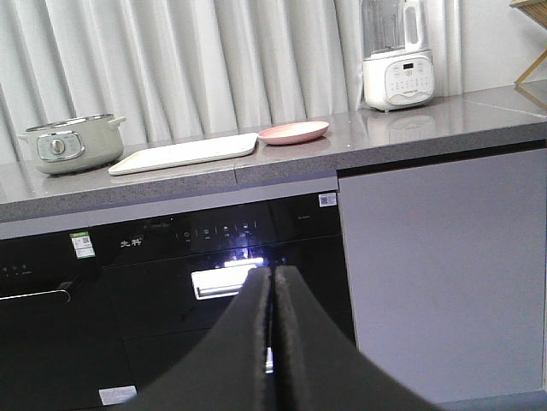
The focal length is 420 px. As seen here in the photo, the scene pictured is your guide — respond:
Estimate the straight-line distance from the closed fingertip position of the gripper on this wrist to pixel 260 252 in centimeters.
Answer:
91.6

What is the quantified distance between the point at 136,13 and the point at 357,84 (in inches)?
31.76

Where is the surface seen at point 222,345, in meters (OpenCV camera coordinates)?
(-0.009, 0.028, 0.077)

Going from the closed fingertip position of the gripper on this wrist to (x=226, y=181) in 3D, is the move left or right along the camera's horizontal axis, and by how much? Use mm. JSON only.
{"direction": "left", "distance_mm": 108}

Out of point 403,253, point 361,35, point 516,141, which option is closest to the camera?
point 516,141

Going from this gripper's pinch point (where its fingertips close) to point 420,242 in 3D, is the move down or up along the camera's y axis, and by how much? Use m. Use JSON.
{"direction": "down", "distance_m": 0.087}

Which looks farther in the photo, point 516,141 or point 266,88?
point 266,88

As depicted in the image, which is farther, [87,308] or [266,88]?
[266,88]

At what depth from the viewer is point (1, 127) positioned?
1.61 meters

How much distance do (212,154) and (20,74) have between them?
3.065ft

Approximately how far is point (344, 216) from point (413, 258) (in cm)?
20.0

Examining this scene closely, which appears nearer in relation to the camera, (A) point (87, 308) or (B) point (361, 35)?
(A) point (87, 308)

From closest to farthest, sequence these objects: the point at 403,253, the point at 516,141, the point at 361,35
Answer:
the point at 516,141 → the point at 403,253 → the point at 361,35

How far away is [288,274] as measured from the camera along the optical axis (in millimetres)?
113

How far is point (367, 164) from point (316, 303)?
876 millimetres

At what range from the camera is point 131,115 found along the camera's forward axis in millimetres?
1572

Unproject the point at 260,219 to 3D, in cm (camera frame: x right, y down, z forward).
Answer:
(-3.2, 6.2, 100.3)

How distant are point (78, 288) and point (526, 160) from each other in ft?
3.59

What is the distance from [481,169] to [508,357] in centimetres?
52.6

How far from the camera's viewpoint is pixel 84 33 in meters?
1.51

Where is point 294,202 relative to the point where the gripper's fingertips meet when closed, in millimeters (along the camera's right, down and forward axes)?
(48, -8, 867)

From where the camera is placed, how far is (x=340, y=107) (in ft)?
5.07

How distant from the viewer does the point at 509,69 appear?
148.6cm

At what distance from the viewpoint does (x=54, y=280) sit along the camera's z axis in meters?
1.05

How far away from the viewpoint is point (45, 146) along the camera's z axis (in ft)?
3.74

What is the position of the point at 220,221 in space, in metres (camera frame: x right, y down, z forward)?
(-0.125, 0.067, 1.005)

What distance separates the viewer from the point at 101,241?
1.02 metres
